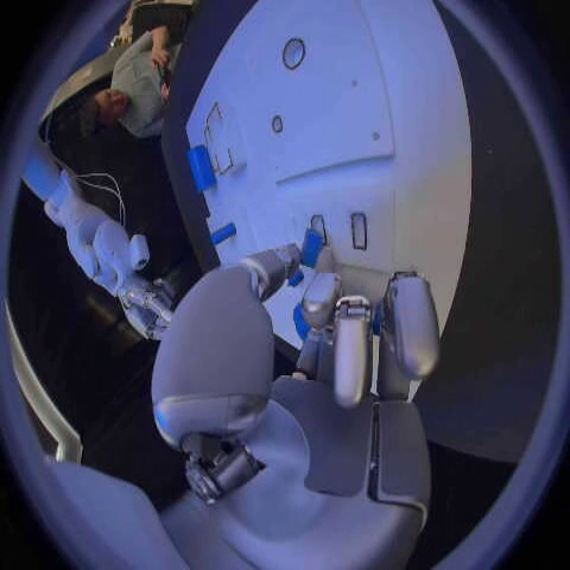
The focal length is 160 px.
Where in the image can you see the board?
[380,96]

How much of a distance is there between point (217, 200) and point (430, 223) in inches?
11.22

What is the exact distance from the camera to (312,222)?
0.140m

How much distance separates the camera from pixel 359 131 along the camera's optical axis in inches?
3.15

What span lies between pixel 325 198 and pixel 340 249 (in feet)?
0.120

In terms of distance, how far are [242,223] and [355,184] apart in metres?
0.164

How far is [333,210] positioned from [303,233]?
39 millimetres

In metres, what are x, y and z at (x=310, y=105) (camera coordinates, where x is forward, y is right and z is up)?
(0.090, 0.016, 0.105)

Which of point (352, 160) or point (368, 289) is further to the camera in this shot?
point (368, 289)

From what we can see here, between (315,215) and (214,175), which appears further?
(214,175)

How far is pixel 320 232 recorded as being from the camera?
13.6 centimetres

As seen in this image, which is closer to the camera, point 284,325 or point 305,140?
point 305,140

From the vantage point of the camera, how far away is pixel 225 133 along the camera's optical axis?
14.4 cm

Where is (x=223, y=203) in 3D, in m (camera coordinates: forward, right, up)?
(0.237, -0.105, 0.105)

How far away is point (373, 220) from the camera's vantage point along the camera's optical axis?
4.06 inches

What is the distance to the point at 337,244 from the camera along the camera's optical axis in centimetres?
13.3

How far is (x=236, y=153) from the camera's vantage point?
156 millimetres

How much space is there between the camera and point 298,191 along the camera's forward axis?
0.460 feet
